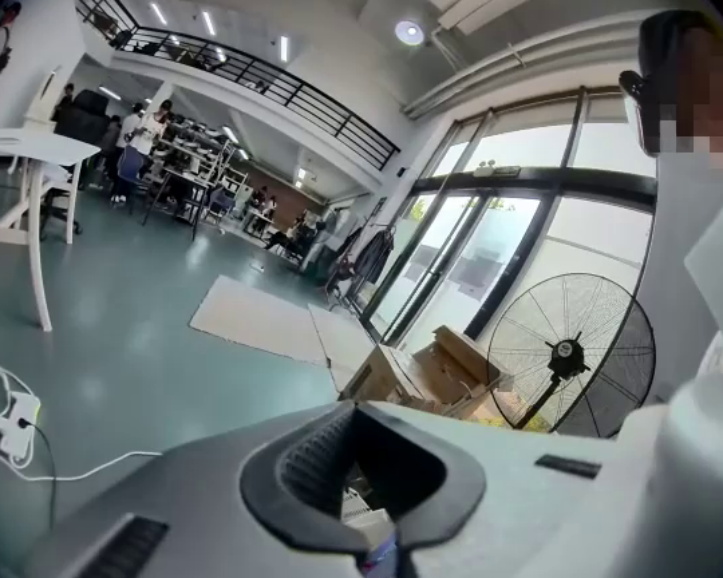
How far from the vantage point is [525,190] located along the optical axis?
65.61 inches

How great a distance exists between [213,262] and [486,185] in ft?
10.795

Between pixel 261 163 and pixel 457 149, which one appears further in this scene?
pixel 261 163

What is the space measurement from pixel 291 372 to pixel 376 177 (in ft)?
14.178

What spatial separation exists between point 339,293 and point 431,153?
330.6cm

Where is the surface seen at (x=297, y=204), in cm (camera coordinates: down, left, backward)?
(-276.7, 201.9, -612.0)

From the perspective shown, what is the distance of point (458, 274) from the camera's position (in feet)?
6.766

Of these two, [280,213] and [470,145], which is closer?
[470,145]

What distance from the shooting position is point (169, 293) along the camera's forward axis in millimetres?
1066

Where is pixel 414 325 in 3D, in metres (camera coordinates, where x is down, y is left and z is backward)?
(0.420, -0.613, -2.264)

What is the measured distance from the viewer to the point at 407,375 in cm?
104.4

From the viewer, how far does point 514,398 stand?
0.802 meters

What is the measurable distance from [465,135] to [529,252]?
9.970ft

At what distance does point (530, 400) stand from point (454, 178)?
2931 mm

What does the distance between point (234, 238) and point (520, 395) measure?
169.98 inches

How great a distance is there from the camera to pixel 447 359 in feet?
3.904

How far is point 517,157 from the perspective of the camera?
1.933 meters

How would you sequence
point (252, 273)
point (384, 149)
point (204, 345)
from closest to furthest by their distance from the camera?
point (204, 345) → point (252, 273) → point (384, 149)

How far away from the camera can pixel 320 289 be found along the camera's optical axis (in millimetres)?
3537

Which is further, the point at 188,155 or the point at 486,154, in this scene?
the point at 188,155

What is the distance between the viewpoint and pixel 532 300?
88.0cm

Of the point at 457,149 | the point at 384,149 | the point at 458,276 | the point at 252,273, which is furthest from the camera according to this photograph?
the point at 384,149

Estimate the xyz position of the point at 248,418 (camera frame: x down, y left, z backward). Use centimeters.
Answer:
(57.5, 50.7, -72.3)
